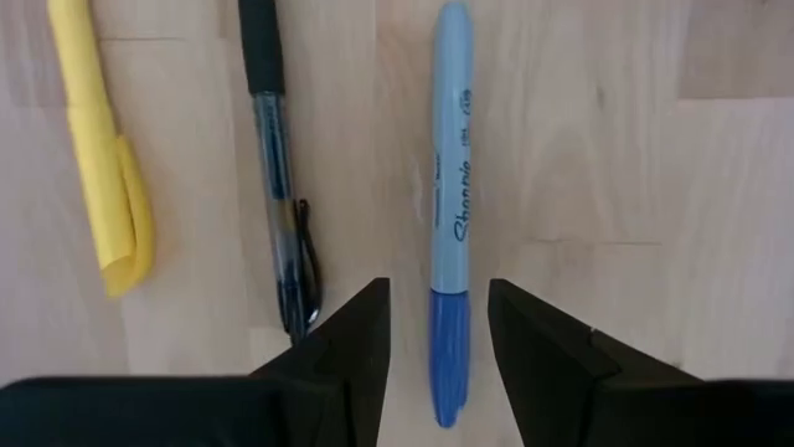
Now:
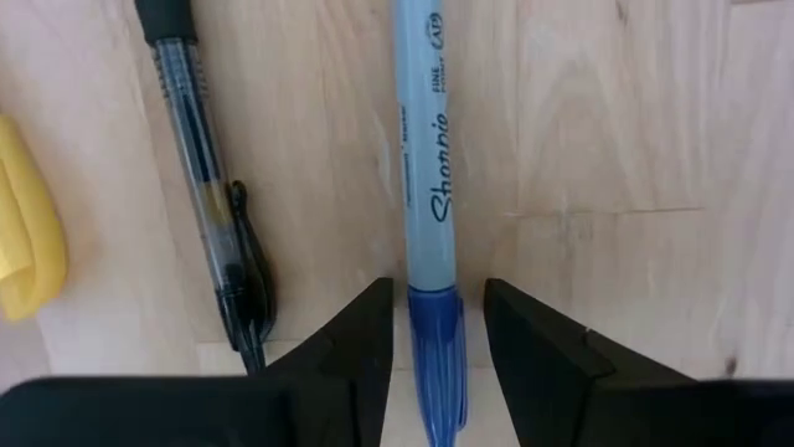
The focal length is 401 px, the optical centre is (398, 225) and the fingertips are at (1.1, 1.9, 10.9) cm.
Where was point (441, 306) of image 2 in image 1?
[454, 306]
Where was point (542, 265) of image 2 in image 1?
[536, 279]
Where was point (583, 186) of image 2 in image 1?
[569, 222]
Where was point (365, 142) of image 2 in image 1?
[404, 178]
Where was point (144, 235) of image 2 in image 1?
[224, 237]
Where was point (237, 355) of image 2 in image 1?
[287, 337]
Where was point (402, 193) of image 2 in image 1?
[432, 217]
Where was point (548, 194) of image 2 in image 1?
[543, 226]
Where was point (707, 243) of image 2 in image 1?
[659, 270]
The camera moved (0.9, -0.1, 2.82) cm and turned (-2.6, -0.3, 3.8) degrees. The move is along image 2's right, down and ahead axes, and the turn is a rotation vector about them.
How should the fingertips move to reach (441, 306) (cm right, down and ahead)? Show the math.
In image 1: (454, 306)
Lens distortion: small
Corrected for the turn = (454, 306) rotated by (2.6, 0.3, -3.8) degrees = (460, 283)
Parallax in y = 283 − 306 = -23 px
Pixels from centre = 283 − 225 = 58 px
Depth = (focal length × move down − pixels from centre × move ahead) ÷ parallax = (401 × (-0.1) − 58 × 2.82) ÷ (-23) = (-40.1 − 163.56) ÷ (-23) = -203.66 ÷ (-23) = 8.9 cm
Right of the camera = (x − centre x) × depth ÷ focal length = (441 − 398) × 8.9 ÷ 401 = 1.0 cm
Down from the camera = (y − centre y) × depth ÷ focal length = (306 − 225) × 8.9 ÷ 401 = 1.8 cm
Offset = (right, down, depth) − fingertips = (1.0, 1.8, 8.9) − (1.1, 1.9, 10.9) = (-0.1, -0.1, -2.0) cm
Between the fingers? yes
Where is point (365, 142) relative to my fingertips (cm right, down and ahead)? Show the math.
In image 1: (404, 178)
Lens distortion: small
Corrected for the turn = (404, 178) rotated by (2.6, 0.3, -3.8) degrees = (402, 159)
Parallax in x = 402 − 365 = 37 px
Pixels from centre = 402 − 398 = 4 px
Depth = (focal length × move right − pixels from centre × move ahead) ÷ parallax = (401 × 0.9 − 4 × 2.82) ÷ 37 = (360.9 − 11.28) ÷ 37 = 349.62 ÷ 37 = 9.4 cm
Right of the camera = (x − centre x) × depth ÷ focal length = (365 − 398) × 9.4 ÷ 401 = -0.8 cm
Down from the camera = (y − centre y) × depth ÷ focal length = (142 − 225) × 9.4 ÷ 401 = -1.9 cm
Offset = (right, down, depth) − fingertips = (-0.8, -1.9, 9.4) − (1.1, 1.9, 10.9) = (-1.9, -3.8, -1.5) cm
Between the fingers? no
